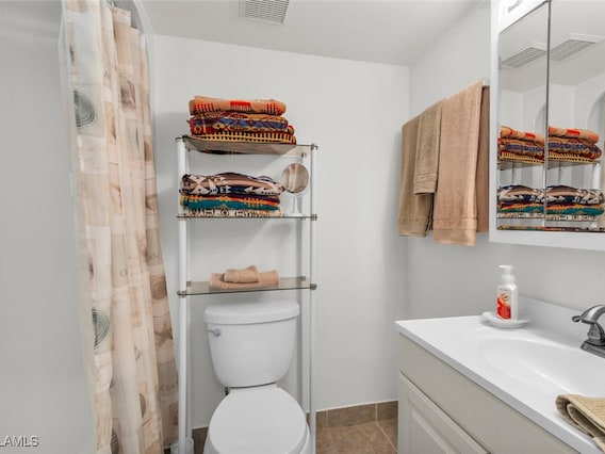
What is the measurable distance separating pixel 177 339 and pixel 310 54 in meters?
1.73

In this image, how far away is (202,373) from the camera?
1853 millimetres

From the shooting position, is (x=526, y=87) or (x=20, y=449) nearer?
(x=20, y=449)

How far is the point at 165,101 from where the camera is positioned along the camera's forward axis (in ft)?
5.94

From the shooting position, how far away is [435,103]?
5.58 feet

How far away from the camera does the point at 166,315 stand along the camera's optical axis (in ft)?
5.26

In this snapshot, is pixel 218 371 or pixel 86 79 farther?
pixel 218 371

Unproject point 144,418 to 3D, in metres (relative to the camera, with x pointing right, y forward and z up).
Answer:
(-0.56, 1.22, -0.67)

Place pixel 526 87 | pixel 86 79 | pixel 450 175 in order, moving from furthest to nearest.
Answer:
1. pixel 450 175
2. pixel 526 87
3. pixel 86 79

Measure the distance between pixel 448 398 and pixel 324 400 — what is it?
1222 mm

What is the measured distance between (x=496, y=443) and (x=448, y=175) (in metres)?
1.06

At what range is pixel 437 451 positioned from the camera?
1.04 m

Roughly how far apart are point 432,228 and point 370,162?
0.60 meters

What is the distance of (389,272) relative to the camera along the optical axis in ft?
6.97

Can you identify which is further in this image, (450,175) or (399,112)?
(399,112)

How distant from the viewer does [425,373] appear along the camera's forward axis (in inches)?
42.8

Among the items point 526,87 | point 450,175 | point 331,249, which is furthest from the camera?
point 331,249

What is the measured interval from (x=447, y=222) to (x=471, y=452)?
3.01 ft

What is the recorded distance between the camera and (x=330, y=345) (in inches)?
80.1

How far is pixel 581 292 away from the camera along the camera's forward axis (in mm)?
1110

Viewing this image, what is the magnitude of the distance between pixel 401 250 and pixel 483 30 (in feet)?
3.95

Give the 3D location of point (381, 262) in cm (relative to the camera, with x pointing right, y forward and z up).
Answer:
(49, 211, -22)

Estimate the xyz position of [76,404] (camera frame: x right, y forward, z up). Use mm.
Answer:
(-729, 1120, -572)
